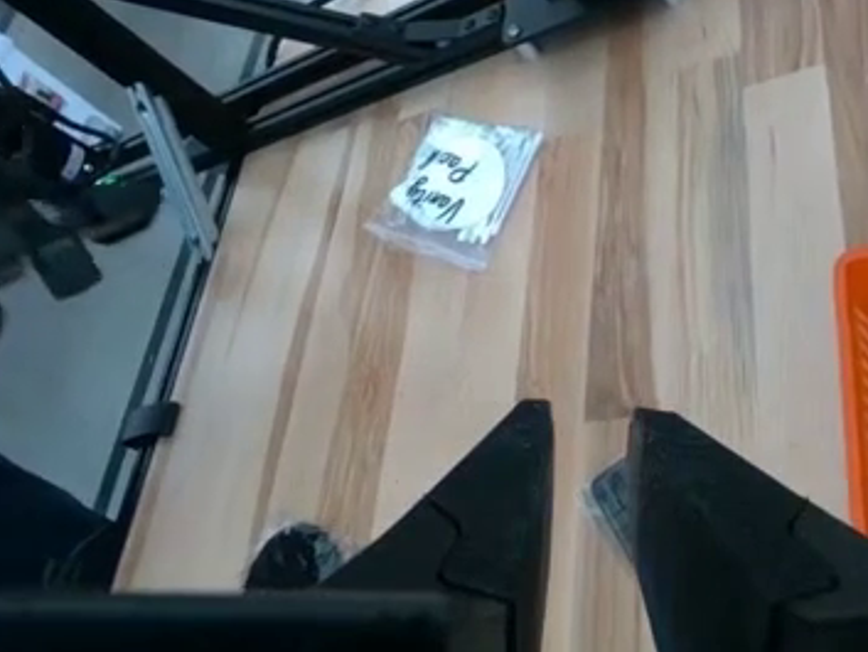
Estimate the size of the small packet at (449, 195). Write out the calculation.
Physical span ≈ 9.3 cm
Opposite edges: (423, 253), (482, 123)
Span in pixels = sqrt((482 - 423)^2 + (253 - 123)^2) = 143 px
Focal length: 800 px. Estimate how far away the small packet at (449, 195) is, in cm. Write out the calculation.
Depth = focal length * physical span / span in pixels = 800 * 9.3 / 143 = 52.0 cm
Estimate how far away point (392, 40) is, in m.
0.587
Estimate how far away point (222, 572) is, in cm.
49.4
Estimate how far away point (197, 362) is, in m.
0.611
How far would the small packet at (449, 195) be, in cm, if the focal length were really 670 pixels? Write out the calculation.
Depth = focal length * physical span / span in pixels = 670 * 9.3 / 143 = 43.6 cm
